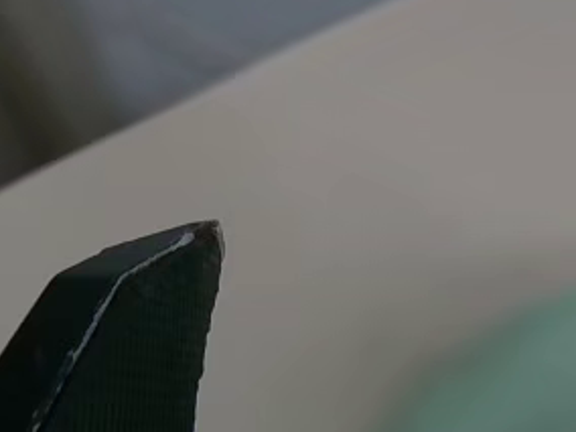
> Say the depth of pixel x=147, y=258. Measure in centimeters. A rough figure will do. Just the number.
9
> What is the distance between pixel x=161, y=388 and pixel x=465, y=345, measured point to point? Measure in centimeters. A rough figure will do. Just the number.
13
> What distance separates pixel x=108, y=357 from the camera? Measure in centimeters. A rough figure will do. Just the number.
7
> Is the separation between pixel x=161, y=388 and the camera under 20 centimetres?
yes
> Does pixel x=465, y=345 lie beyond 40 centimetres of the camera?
no
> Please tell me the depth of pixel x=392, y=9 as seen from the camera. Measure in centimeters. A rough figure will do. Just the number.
36
